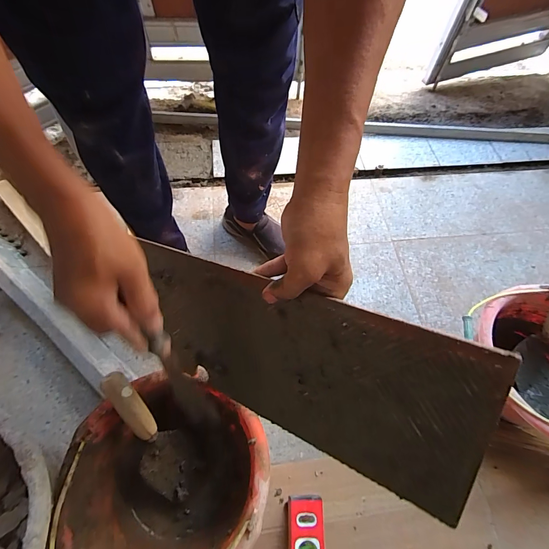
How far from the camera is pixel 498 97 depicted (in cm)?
125.0

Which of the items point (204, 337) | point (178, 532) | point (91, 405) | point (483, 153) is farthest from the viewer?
point (483, 153)

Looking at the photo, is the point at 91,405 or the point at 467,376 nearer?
the point at 467,376

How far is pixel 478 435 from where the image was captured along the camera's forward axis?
250 millimetres

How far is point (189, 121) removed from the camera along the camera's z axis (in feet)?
3.681

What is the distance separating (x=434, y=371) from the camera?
0.257 m

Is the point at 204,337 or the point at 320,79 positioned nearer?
the point at 320,79

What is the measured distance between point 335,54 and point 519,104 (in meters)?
1.459

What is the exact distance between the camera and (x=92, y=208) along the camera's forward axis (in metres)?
0.266

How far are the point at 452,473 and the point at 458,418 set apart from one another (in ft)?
0.174

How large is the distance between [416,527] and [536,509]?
0.791ft

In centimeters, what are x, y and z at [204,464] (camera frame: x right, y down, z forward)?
(-12.3, 33.4, 55.3)

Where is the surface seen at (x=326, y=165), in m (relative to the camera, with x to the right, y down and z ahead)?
(0.045, -0.093, 0.270)

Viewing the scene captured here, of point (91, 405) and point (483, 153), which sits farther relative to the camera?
point (483, 153)

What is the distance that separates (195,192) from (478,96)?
3.887 feet

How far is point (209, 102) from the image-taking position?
3.846 ft

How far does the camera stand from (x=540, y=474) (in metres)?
0.641

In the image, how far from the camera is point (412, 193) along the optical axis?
98.1 cm

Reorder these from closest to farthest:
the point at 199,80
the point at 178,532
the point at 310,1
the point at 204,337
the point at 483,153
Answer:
the point at 310,1 → the point at 204,337 → the point at 178,532 → the point at 483,153 → the point at 199,80

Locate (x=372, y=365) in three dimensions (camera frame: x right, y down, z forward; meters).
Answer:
(0.089, 0.083, 0.288)

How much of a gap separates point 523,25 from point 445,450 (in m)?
1.750

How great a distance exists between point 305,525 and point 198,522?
18.1 centimetres

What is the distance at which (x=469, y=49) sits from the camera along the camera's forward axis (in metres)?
1.358
